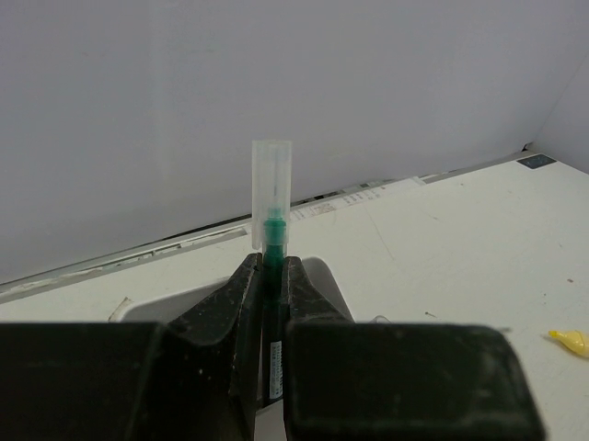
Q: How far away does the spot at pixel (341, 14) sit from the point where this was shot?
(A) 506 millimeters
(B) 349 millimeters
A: (B)
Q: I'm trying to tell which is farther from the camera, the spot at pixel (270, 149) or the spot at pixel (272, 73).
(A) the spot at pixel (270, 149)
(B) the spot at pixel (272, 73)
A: (B)
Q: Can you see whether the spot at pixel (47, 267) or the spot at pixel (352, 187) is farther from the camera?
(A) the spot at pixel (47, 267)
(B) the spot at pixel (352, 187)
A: (B)
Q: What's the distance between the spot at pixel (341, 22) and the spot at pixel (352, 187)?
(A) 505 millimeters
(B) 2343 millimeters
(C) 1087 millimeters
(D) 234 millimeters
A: (D)
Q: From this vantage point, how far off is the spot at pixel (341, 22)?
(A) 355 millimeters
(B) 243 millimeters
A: (A)
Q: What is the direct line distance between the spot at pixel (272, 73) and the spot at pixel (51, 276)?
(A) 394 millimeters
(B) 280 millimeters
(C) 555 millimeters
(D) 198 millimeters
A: (B)
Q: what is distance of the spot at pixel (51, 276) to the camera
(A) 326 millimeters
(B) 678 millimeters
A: (A)
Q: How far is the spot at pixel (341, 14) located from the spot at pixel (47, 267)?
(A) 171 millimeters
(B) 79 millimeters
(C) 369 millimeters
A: (C)
